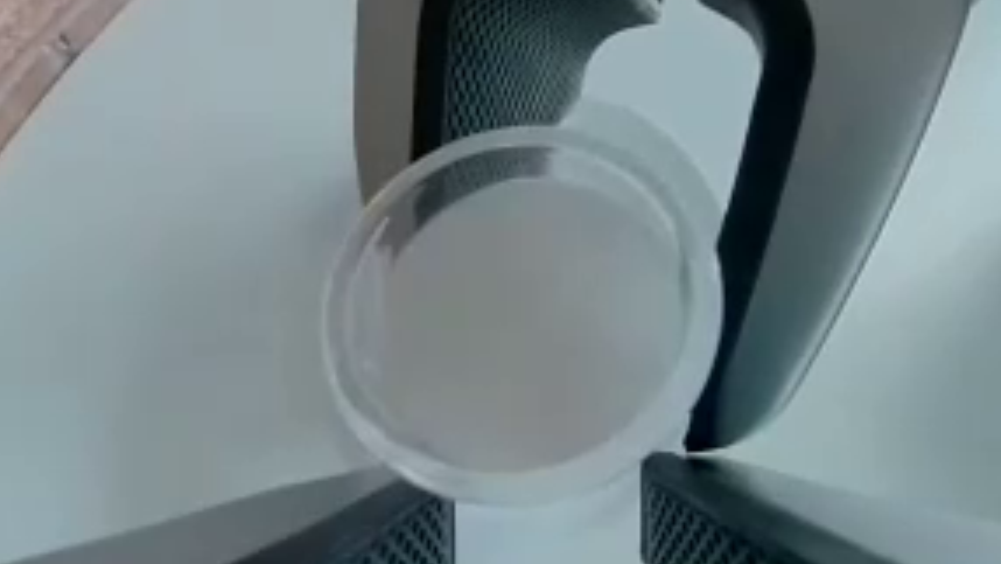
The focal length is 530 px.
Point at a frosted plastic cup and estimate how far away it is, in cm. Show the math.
Position in the image: (526, 303)
Endpoints: (327, 308), (719, 308)
Size in pixels = 719 - 327 = 392 px
True size ≈ 5.6 cm
Distance from the camera = focal length * true size / size in pixels = 530 * 5.6 / 392 = 7.6 cm
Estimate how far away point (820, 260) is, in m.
0.096
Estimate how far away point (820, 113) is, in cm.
9.4
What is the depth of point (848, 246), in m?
0.095
